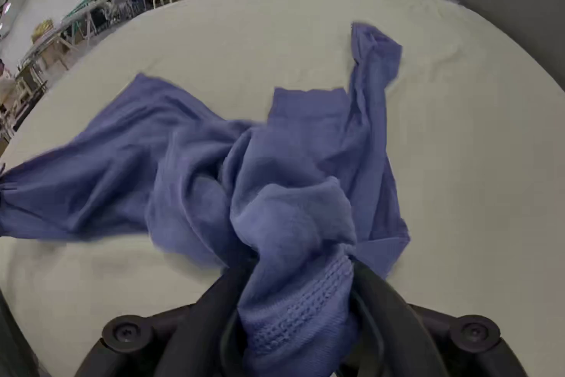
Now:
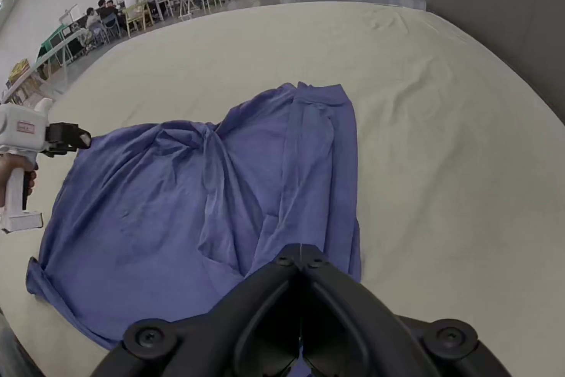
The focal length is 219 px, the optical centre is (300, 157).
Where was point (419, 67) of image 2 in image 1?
[454, 43]
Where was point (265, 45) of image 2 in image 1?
[300, 9]
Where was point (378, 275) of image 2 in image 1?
[426, 218]
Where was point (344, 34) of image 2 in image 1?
[379, 8]
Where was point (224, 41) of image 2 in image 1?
[257, 5]
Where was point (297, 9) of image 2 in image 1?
out of view
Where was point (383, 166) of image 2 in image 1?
[425, 113]
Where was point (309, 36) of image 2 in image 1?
[345, 6]
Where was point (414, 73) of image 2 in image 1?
[449, 47]
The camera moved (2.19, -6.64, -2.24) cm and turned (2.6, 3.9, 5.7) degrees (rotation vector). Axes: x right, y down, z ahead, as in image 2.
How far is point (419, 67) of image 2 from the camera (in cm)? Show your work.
Same point in image 1: (454, 43)
Lens distortion: too large to triangulate
Estimated depth ≈ 43.2 cm
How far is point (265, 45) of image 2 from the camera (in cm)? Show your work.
Same point in image 1: (300, 9)
Lens distortion: too large to triangulate
Estimated depth ≈ 53.7 cm
